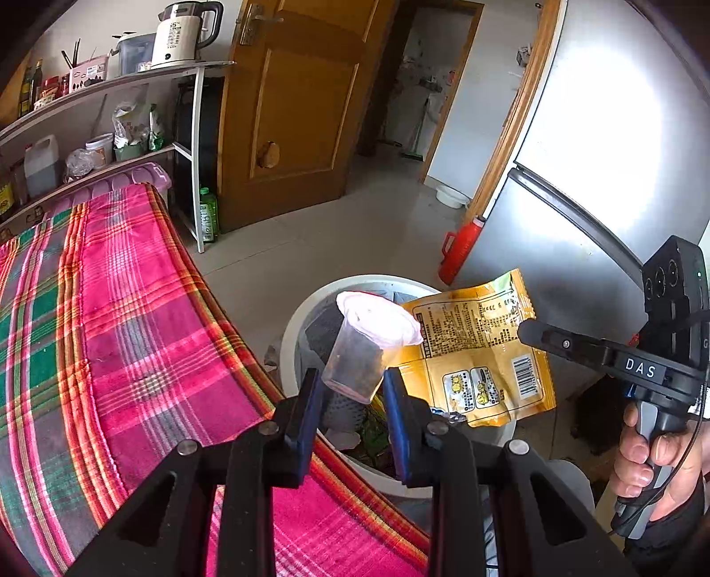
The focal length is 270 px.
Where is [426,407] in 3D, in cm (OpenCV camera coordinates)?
(2.7, 3.7, 9.1)

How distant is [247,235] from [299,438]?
3.888 ft

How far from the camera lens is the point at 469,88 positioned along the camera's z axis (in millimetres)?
1557

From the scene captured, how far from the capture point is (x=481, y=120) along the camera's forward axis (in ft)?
5.427

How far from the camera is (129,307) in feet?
0.521

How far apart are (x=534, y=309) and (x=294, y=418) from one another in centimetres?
64.4

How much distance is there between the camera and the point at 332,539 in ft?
0.319

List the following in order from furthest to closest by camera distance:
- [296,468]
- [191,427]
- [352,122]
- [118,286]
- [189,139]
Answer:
[352,122]
[189,139]
[118,286]
[191,427]
[296,468]

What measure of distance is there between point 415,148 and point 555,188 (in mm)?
3263

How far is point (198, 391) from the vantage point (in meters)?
0.136

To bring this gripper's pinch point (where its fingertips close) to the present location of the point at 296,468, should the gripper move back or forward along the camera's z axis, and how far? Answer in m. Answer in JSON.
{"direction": "back", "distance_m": 0.063}

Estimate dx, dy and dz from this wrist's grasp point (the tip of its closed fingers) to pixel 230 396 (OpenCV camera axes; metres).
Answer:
(-0.069, 0.018, 0.010)

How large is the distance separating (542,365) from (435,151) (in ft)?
8.021

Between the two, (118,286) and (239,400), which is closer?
(239,400)

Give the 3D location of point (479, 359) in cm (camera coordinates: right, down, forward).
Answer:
(8.9, 3.8, 17.3)

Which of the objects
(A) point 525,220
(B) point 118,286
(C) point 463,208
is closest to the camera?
(B) point 118,286

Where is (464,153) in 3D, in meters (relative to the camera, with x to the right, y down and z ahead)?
(0.957, -1.282, 1.906)

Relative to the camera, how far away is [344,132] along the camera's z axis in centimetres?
121.0

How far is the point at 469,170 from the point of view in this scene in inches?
76.99

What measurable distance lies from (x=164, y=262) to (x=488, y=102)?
7.940ft

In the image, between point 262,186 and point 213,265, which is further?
point 262,186

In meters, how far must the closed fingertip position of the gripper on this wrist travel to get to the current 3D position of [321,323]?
0.160

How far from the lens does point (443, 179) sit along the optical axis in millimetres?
2152

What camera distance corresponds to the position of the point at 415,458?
69mm

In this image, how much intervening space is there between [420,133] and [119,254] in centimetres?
378.9

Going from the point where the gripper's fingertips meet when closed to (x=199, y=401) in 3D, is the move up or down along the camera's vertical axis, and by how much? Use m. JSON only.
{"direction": "down", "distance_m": 0.020}

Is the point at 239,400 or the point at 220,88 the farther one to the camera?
the point at 220,88
